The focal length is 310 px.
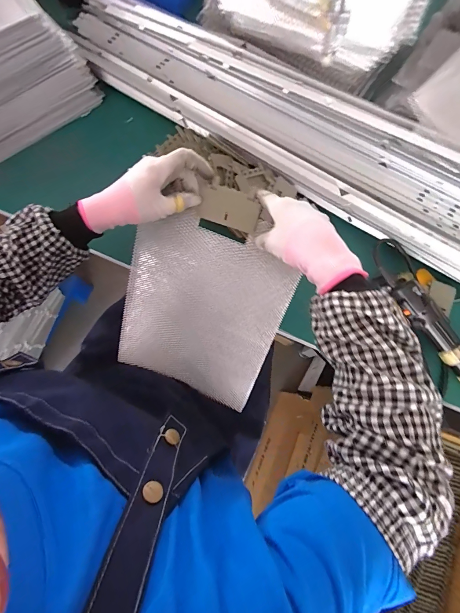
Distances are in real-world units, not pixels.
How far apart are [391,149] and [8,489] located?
622 millimetres

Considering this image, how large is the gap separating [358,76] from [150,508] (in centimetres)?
71.0

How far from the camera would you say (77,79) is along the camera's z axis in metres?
0.558

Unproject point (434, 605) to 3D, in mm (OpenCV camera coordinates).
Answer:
(369, 539, 562)

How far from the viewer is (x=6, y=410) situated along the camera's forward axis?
24.8cm

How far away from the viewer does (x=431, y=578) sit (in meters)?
0.582

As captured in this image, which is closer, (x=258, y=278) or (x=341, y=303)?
(x=341, y=303)

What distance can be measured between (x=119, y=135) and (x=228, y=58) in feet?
0.804

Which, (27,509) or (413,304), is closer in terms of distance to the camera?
(27,509)

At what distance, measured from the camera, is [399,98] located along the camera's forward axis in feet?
1.732

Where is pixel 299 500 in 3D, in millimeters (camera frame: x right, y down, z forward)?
(56, 155, 249)

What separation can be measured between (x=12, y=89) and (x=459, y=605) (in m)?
1.163

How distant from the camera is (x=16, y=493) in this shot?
185 mm

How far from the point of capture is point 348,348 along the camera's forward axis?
0.301m

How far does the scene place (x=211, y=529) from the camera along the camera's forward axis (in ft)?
0.734

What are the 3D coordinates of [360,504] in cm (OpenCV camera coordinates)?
(10.2, 15.5, 24.4)

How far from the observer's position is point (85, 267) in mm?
1328

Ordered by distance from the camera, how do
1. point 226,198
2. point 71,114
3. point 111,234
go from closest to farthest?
point 226,198
point 111,234
point 71,114

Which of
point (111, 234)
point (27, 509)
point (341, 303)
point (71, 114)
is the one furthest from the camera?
point (71, 114)

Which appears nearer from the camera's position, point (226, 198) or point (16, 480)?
point (16, 480)

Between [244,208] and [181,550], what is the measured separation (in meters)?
0.367

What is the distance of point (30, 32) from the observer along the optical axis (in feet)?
1.522

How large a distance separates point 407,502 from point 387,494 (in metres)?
0.014
